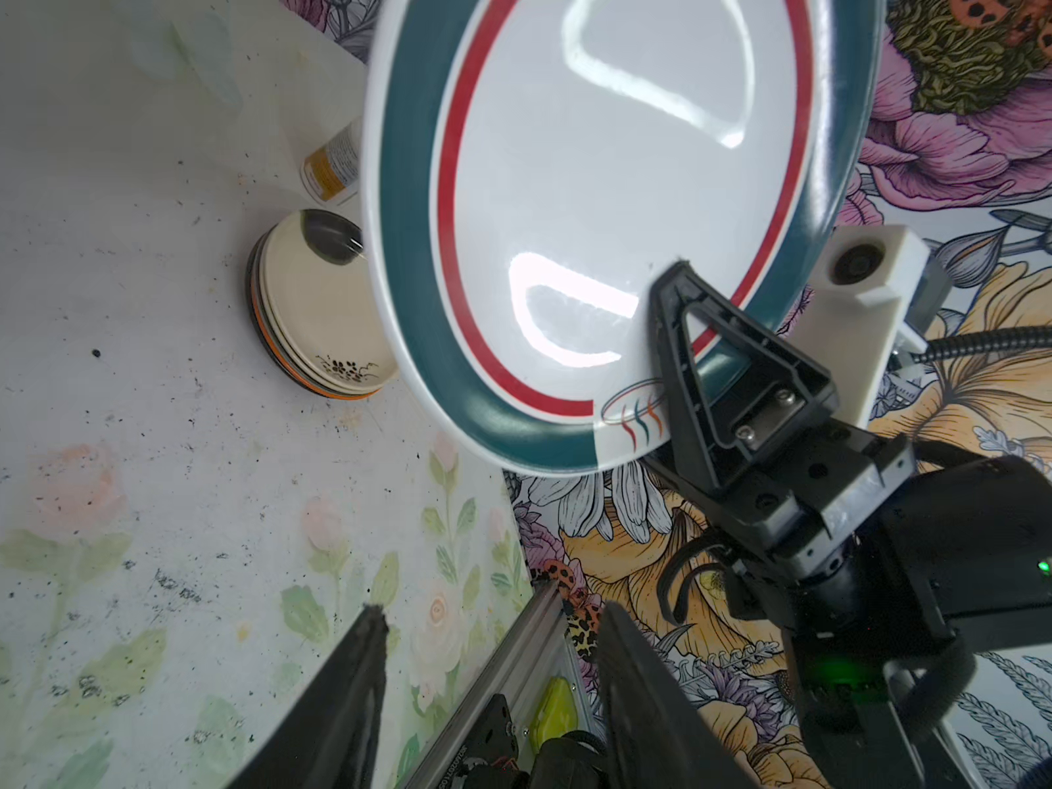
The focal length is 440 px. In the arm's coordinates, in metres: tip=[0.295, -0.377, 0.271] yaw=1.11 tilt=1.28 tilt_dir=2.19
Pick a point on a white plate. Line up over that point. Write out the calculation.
White plate: pixel (561, 204)
Going straight down, the gripper lands at: (27, 657)
Offset right in the picture: about -0.003 m
Offset up in the picture: about 0.107 m
Picture right, in the arm's axes = (cos(yaw), sin(yaw)) = (cos(1.11), sin(1.11)) = (0.445, 0.896)
Picture up, in the arm's axes = (-sin(yaw), cos(yaw)) = (-0.896, 0.445)
Move = offset right * picture right + offset up * picture up = -0.003 * (0.445, 0.896) + 0.107 * (-0.896, 0.445) = (-0.097, 0.045) m
Target = tip + move = (0.295, -0.377) + (-0.097, 0.045) = (0.198, -0.332) m
Distance to move = sqrt((-0.097)^2 + 0.045^2) = 0.107 m
Already lined up (within 0.02 m)? 0.107 >= 0.02, so no
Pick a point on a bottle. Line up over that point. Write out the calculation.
Bottle: pixel (336, 160)
Going straight down, the gripper lands at: (27, 657)
Offset right in the picture: about 0.051 m
Offset up in the picture: about 0.369 m
Picture right, in the arm's axes = (cos(yaw), sin(yaw)) = (cos(1.11), sin(1.11)) = (0.445, 0.896)
Picture up, in the arm's axes = (-sin(yaw), cos(yaw)) = (-0.896, 0.445)
Move = offset right * picture right + offset up * picture up = 0.051 * (0.445, 0.896) + 0.369 * (-0.896, 0.445) = (-0.308, 0.210) m
Target = tip + move = (0.295, -0.377) + (-0.308, 0.210) = (-0.013, -0.167) m
Distance to move = sqrt((-0.308)^2 + 0.210^2) = 0.373 m
Already lined up (within 0.02 m)? 0.373 >= 0.02, so no
